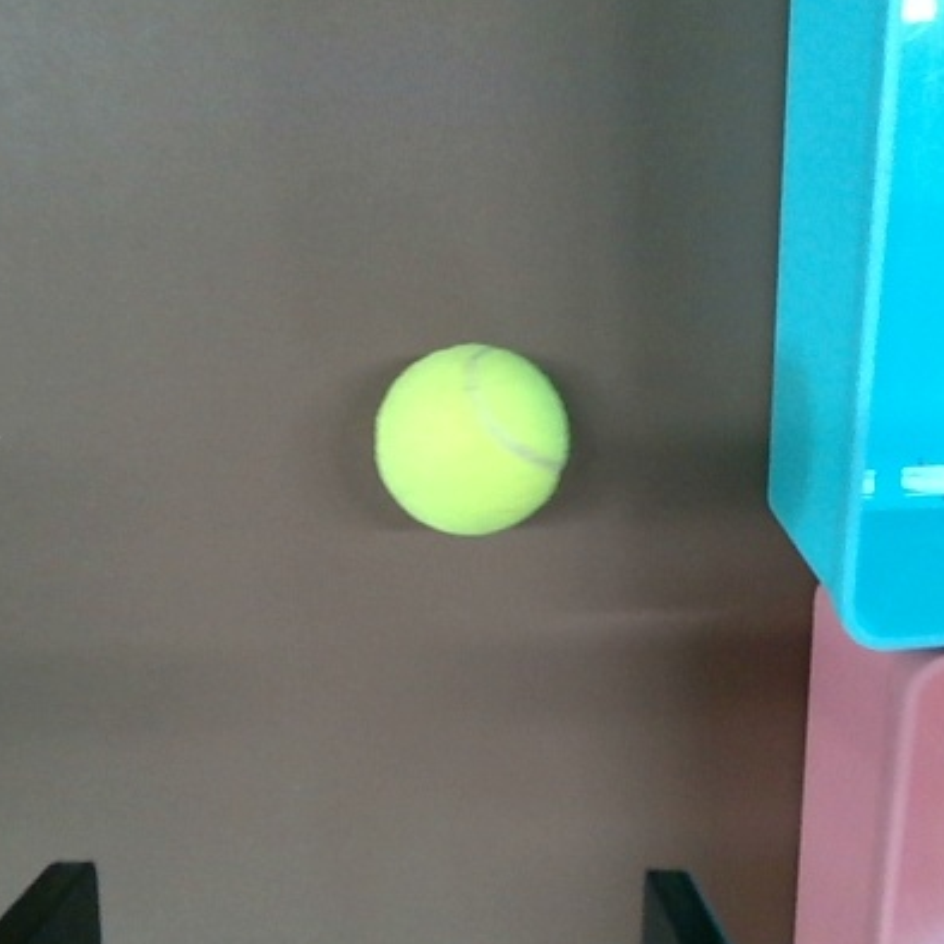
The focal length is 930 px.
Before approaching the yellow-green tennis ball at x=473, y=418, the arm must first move 2 centimetres to the right and 9 centimetres up.
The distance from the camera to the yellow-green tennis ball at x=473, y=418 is 31 centimetres.
